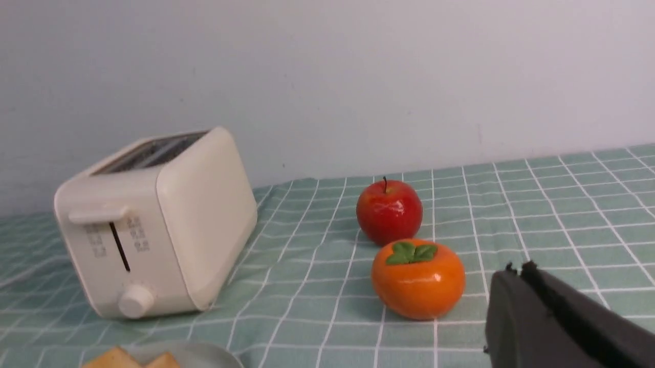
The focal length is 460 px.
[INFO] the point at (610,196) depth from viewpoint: 567 mm
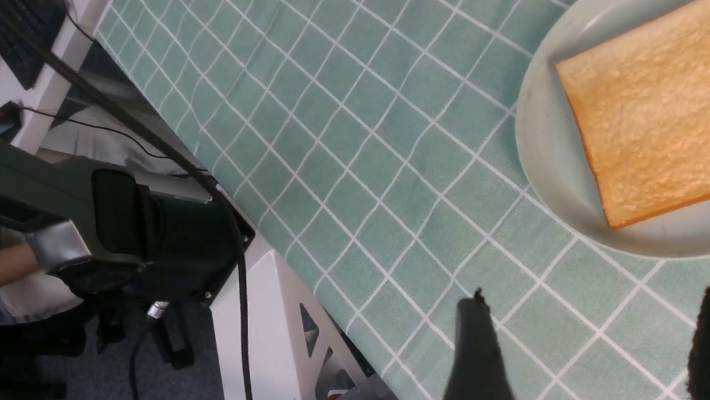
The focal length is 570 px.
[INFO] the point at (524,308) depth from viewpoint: 379 mm
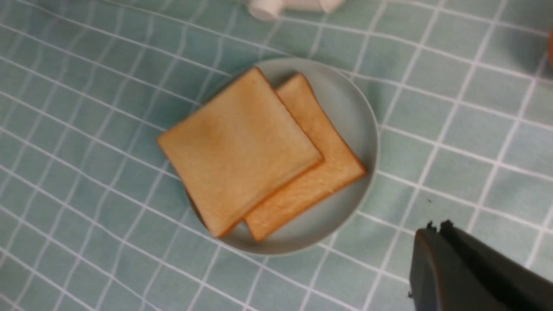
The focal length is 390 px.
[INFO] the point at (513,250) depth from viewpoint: 303 mm
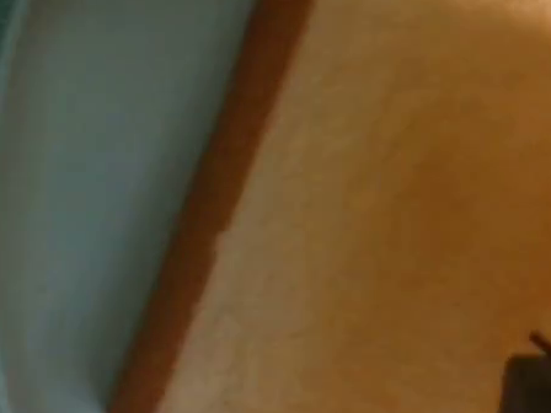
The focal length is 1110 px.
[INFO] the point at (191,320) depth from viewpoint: 155 mm
